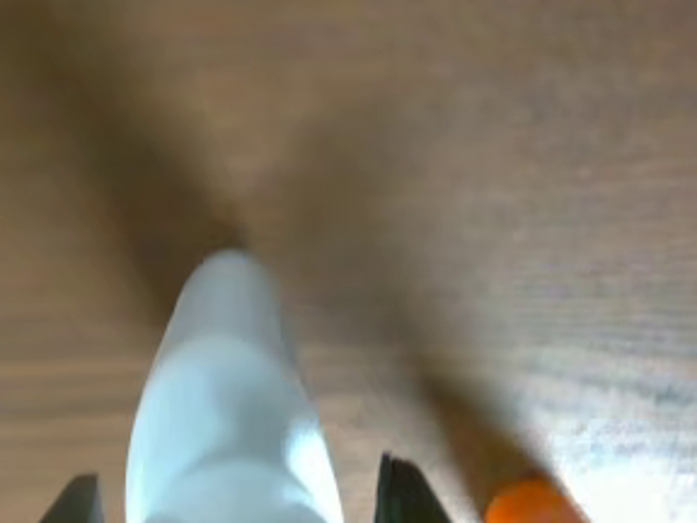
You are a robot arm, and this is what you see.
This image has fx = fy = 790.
The estimated depth of the surface at (511, 504) from the camera is 24.8 cm.
The distance separating the surface at (73, 376) and the surface at (511, 504) is roughly 13.7 cm.
The distance between the camera and the surface at (347, 458) comes out to 24.7 cm.
Seen from the camera, the surface at (73, 376) lies at a depth of 23.1 cm.
The segment joining the surface at (61, 163) and the surface at (613, 272) has a length of 16.2 cm.
